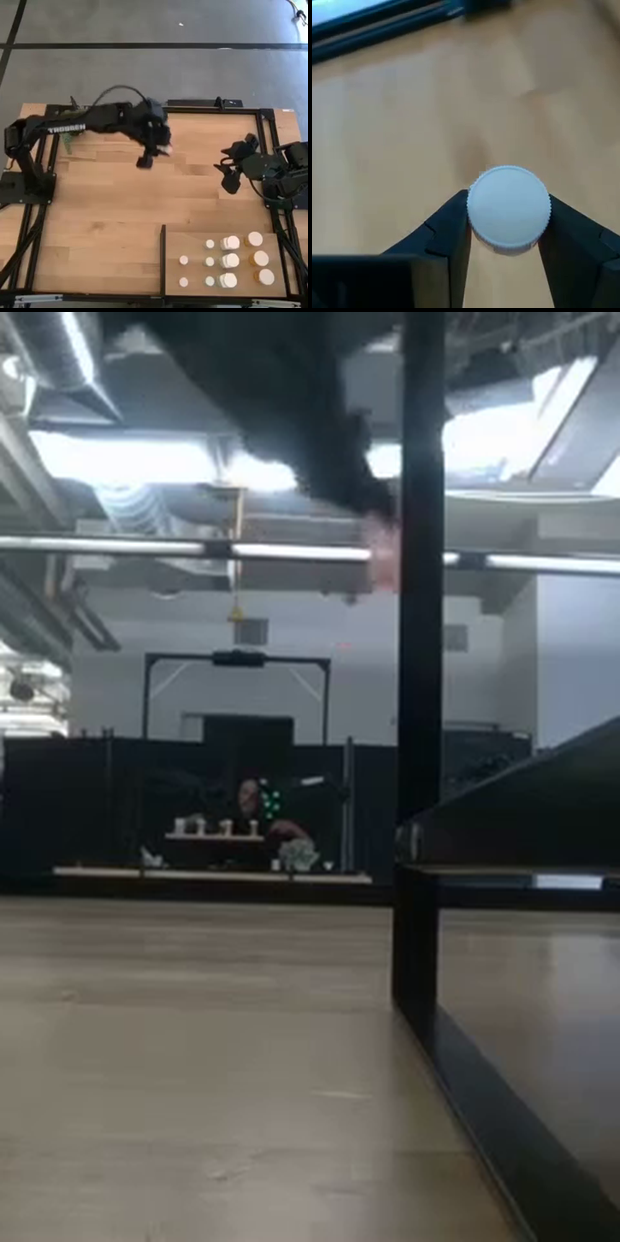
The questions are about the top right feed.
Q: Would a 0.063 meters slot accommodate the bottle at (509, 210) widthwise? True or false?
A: True
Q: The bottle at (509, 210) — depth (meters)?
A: 0.086 meters
